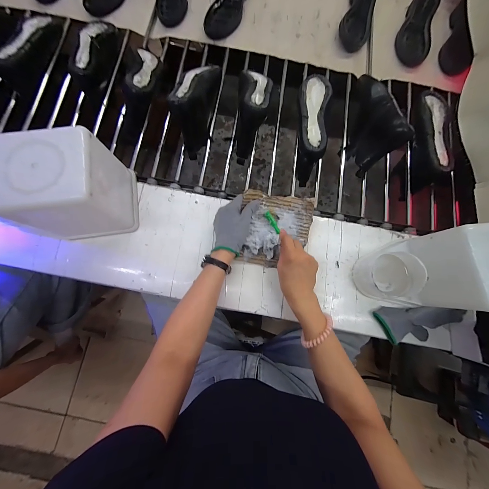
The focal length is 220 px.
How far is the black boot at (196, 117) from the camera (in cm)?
51.5
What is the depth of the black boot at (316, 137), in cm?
55.5
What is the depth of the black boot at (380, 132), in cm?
52.0
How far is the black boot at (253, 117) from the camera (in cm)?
51.5
